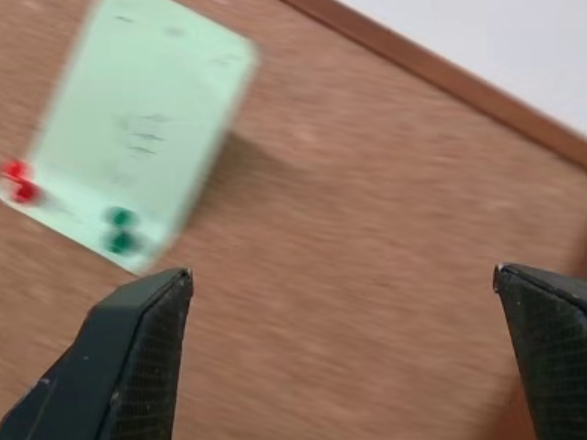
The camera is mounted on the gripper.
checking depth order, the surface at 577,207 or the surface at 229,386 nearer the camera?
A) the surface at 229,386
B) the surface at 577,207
A
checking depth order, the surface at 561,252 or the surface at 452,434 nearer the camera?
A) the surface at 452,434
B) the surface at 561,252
A
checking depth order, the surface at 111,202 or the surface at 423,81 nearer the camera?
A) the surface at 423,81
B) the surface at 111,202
B
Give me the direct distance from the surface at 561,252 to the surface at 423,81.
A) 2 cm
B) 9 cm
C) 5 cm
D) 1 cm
B
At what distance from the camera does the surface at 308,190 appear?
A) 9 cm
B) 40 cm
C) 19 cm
C
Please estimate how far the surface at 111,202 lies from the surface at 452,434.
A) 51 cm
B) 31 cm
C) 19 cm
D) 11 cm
D
